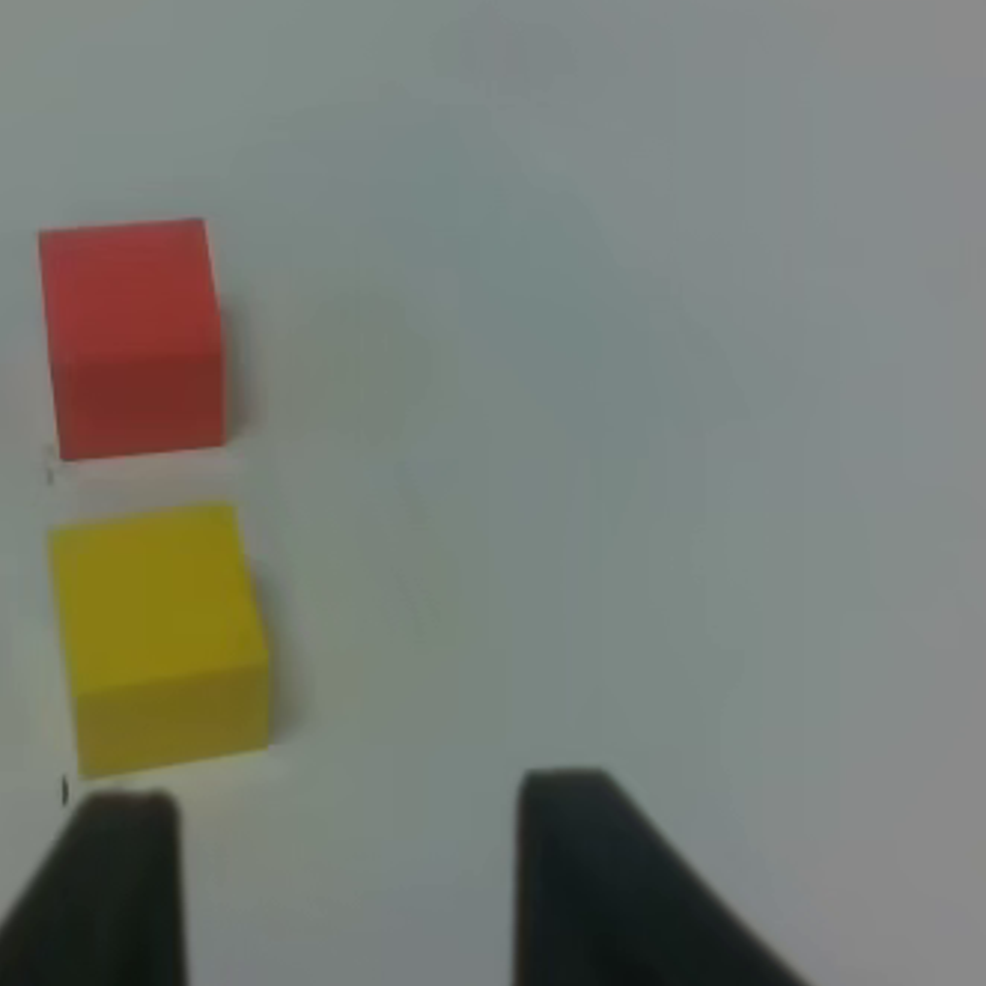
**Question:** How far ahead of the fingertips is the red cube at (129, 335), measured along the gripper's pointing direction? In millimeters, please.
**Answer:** 292 millimeters

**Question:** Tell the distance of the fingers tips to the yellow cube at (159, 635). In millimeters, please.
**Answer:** 250 millimeters

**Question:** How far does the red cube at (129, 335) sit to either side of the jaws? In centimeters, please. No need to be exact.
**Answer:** 3 centimeters to the left

